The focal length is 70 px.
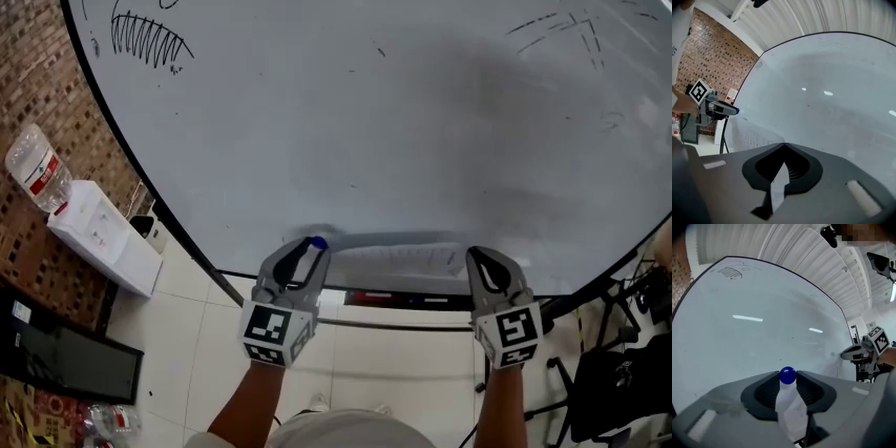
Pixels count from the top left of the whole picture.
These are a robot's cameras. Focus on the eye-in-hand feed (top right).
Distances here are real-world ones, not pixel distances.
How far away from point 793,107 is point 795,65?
15.7 centimetres

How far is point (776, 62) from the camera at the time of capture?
28.2 centimetres

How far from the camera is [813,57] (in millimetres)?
169

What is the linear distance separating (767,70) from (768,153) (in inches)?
14.30

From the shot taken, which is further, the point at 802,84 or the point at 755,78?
the point at 755,78

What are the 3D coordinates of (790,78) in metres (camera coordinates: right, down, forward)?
(0.022, -0.109, 0.196)

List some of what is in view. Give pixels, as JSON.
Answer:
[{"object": "sheet", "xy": [749, 136]}]

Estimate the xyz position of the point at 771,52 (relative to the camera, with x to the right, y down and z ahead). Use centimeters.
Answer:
(-9.2, -43.2, 37.9)

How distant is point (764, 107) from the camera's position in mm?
227

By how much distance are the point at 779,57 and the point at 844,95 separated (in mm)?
340

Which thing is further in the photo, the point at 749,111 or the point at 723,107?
the point at 749,111

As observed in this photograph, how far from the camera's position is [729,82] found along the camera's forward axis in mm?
1158

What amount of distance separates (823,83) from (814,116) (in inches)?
3.23

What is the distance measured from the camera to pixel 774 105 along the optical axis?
199 millimetres

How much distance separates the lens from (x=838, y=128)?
0.316 feet

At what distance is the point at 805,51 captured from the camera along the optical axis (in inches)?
7.79

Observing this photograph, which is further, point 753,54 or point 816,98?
point 753,54

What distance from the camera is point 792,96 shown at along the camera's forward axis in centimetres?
17.3
